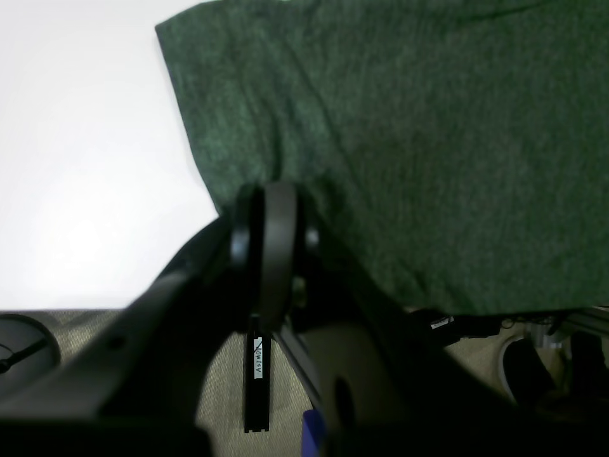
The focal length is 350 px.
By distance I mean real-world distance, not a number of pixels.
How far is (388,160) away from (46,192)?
0.402 ft

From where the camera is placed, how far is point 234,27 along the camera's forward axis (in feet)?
0.39

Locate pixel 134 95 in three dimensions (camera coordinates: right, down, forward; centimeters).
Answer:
(-5.8, -4.5, 11.3)

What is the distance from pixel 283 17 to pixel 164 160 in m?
0.07

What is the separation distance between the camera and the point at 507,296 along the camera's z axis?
0.493 ft

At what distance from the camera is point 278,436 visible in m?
0.83

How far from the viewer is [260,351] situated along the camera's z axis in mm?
778

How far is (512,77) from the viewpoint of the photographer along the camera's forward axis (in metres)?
0.15

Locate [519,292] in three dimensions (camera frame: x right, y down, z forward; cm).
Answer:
(8.9, 2.7, 15.1)

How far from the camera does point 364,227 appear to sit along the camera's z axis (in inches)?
5.19

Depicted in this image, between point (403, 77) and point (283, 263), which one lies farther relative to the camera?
point (403, 77)

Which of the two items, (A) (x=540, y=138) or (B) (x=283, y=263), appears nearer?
(B) (x=283, y=263)

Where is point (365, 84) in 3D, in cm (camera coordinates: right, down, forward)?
(2.3, -5.4, 13.3)

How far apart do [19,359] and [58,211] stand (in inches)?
27.02

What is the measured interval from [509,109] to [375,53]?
0.06 m

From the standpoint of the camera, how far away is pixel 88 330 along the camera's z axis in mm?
654

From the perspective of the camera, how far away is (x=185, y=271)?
79 millimetres

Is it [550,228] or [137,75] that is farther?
[550,228]

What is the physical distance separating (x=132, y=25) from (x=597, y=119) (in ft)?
0.62

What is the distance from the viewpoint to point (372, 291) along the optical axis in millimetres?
78

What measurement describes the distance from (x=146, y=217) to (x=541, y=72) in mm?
166
